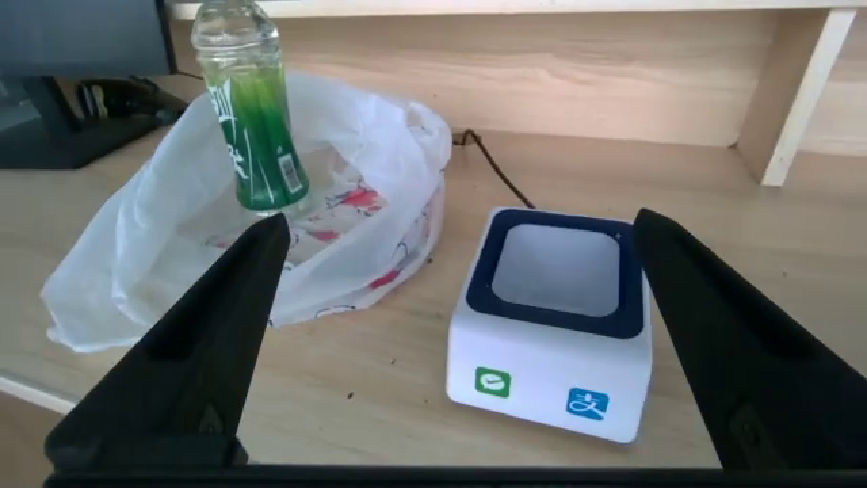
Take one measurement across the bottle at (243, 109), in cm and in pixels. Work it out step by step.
Real size ≈ 6.2 cm
Edges: (218, 117), (287, 97)
Apparent size = √((287 − 218)² + (117 − 97)²) = 72 px
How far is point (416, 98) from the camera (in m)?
0.644
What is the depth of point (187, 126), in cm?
41.3
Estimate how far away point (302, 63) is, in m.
0.674
